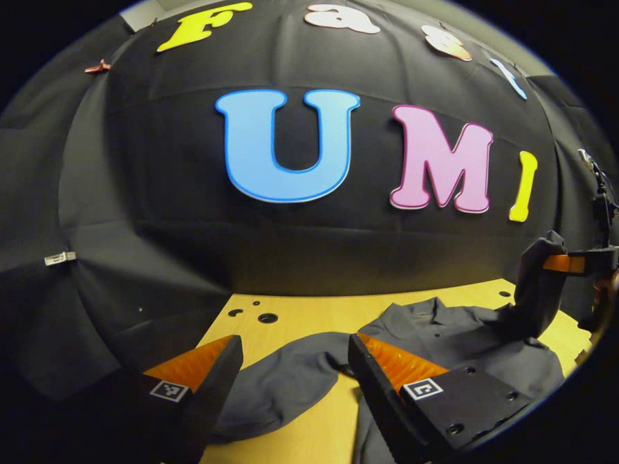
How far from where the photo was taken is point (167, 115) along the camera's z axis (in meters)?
0.387

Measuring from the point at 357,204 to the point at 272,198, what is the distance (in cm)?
19.8

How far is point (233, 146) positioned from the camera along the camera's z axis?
43.0cm

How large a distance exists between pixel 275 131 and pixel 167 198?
0.313 meters

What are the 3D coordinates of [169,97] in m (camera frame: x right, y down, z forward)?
(-0.337, -0.392, 0.371)

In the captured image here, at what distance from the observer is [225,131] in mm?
417

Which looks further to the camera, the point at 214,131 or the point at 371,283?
the point at 371,283

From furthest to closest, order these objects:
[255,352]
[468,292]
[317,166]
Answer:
1. [468,292]
2. [317,166]
3. [255,352]

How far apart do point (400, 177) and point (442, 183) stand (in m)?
0.128

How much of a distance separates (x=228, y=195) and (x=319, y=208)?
214 mm

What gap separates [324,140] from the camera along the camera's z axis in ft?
1.474

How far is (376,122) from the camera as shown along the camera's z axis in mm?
448

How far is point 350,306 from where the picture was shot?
567 millimetres

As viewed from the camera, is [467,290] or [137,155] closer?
[137,155]

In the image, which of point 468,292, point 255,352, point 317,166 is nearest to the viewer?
point 255,352

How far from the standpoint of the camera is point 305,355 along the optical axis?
1.224 feet

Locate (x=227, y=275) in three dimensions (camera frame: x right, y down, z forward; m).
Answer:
(-0.224, 0.135, 0.565)

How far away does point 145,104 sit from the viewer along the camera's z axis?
365mm

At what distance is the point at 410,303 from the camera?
57.0 centimetres

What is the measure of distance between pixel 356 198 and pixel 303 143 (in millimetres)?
187

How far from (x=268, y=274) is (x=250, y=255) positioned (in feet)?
0.264

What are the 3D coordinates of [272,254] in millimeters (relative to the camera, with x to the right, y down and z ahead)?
(-93, 64, 553)
